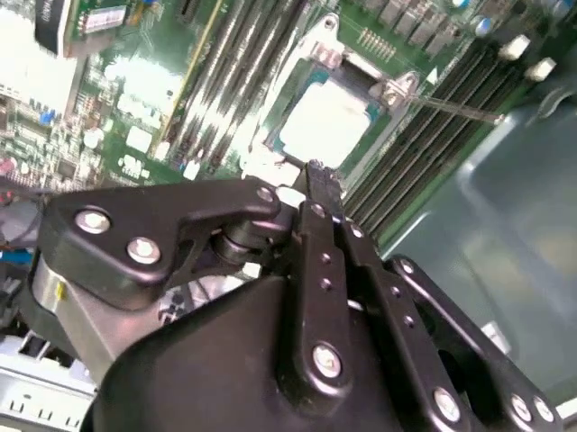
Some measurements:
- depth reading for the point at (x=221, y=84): 203 mm
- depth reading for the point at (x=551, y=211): 165 mm
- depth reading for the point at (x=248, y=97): 208 mm
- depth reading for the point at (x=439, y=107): 212 mm
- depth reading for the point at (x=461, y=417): 65 mm
